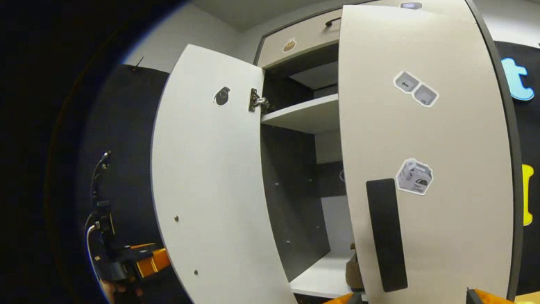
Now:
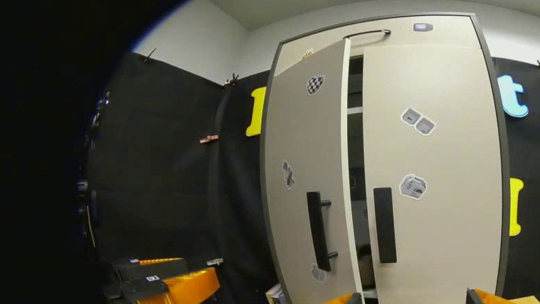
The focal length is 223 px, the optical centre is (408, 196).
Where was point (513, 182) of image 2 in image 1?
[524, 167]
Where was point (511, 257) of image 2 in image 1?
[525, 248]
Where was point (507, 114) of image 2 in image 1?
[513, 97]
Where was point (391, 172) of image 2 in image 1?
[385, 159]
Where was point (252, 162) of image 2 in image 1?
hidden
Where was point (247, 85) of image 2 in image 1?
hidden
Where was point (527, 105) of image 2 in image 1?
[533, 88]
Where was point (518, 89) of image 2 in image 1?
[522, 72]
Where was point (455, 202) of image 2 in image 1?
[462, 190]
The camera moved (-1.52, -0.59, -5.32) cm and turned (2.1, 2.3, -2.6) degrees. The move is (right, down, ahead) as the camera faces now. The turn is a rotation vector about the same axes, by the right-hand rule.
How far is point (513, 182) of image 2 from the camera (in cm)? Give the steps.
In image 1: (524, 167)
Lens distortion: too large to triangulate
Depth by eye: about 104.0 cm
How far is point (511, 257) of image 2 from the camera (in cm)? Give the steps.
In image 1: (525, 248)
Lens distortion: too large to triangulate
Depth by eye: about 107.6 cm
